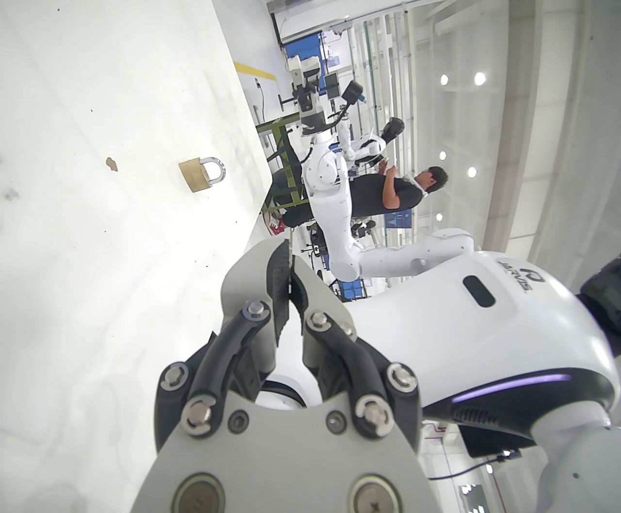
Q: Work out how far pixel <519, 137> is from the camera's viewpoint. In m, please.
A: 3.05
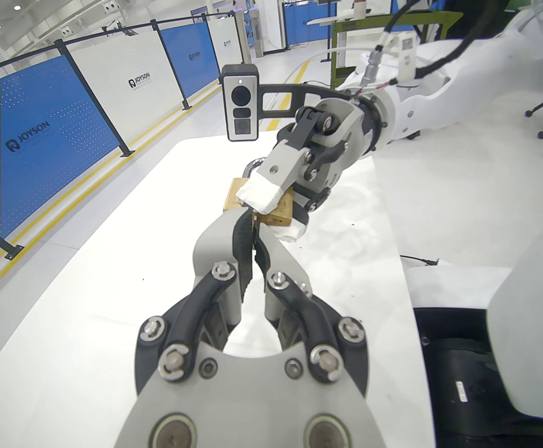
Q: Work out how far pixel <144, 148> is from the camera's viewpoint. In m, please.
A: 2.32
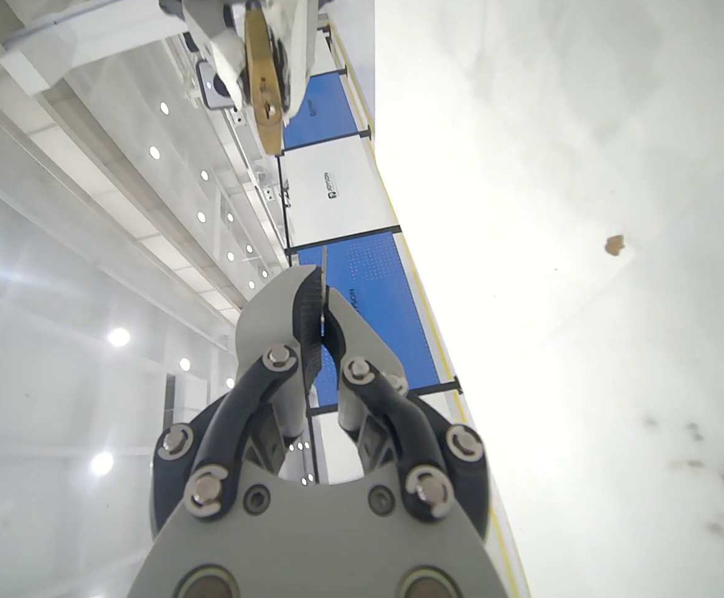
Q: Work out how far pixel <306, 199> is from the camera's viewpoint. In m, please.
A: 2.87
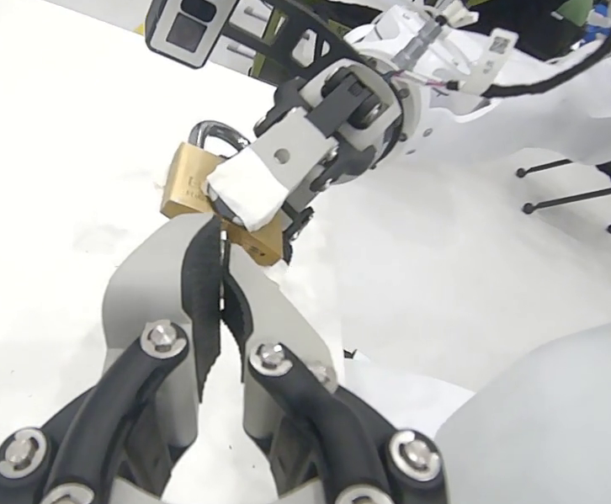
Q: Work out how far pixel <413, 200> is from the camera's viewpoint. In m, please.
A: 2.02
